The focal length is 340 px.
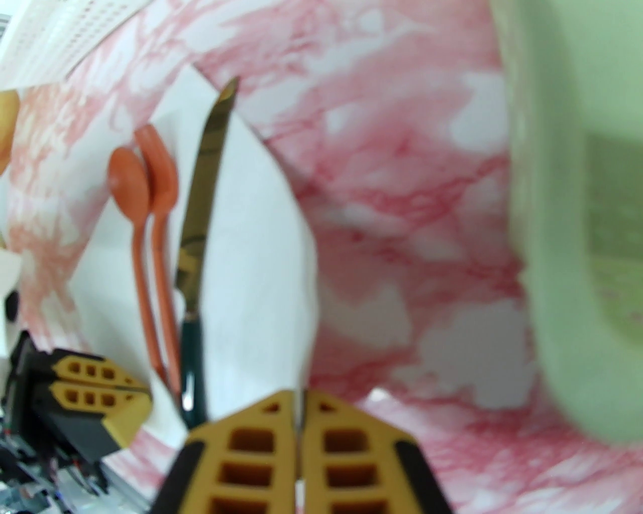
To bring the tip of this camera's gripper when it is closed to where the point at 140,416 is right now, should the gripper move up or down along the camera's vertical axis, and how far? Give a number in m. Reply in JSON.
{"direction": "down", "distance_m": 0.056}

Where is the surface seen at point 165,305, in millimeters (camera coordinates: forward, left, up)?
(159, 70, -32)

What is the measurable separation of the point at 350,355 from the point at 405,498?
0.08 metres

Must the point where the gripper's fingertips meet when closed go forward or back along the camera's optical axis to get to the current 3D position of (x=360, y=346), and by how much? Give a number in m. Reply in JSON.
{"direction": "forward", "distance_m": 0.027}

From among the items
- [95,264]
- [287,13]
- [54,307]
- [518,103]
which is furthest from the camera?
[54,307]

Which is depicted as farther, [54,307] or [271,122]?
[54,307]

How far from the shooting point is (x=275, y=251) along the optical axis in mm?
132

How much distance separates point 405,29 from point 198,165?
0.11 m

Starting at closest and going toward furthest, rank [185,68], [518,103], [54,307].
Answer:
[518,103]
[185,68]
[54,307]

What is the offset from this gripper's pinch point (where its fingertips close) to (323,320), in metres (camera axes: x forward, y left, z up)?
(0.034, -0.006, 0.020)

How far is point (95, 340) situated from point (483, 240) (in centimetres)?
25.9

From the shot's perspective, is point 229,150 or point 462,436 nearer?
point 462,436

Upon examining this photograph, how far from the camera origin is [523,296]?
8.9 centimetres

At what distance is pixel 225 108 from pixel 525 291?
144mm

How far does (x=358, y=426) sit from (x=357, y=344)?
0.168 ft

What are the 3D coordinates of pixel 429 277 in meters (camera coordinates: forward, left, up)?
(0.105, -0.042, -0.012)

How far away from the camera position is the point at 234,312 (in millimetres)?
142

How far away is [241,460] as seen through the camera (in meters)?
0.06

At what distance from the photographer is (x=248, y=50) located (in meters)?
0.14

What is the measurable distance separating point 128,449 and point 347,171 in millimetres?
281

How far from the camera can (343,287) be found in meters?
0.12

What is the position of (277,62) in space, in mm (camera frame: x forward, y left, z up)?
(131, 11, 79)

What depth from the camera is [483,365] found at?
0.314 ft

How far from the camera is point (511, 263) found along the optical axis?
0.09 metres

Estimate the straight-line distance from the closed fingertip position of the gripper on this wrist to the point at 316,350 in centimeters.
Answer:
3.6

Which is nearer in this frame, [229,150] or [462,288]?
[462,288]

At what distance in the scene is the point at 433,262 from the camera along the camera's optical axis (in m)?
0.10
